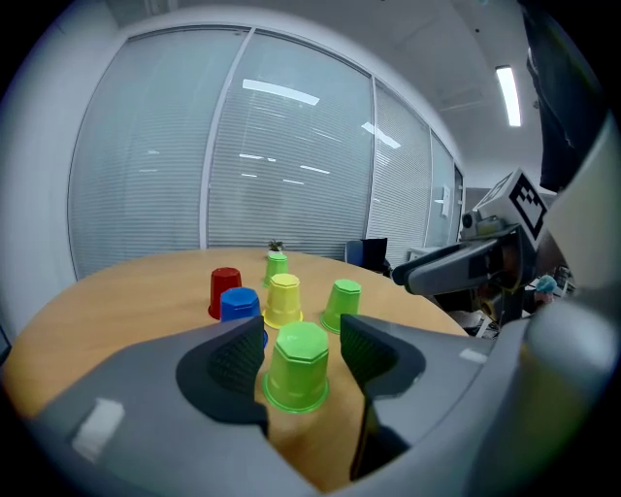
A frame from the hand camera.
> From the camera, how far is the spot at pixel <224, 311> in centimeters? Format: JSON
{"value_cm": 15.3}
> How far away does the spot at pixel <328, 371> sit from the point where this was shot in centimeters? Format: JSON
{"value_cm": 15.0}
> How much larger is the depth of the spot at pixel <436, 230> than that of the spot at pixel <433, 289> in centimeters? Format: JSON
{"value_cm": 157.0}
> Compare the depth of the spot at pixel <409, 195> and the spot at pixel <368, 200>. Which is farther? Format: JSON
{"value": "spot at pixel <409, 195>"}
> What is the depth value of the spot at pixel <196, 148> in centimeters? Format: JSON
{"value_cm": 54.5}
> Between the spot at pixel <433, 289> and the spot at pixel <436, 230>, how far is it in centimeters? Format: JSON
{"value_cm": 233.9}
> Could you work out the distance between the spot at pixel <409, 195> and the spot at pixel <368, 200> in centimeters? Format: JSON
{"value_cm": 63.3}
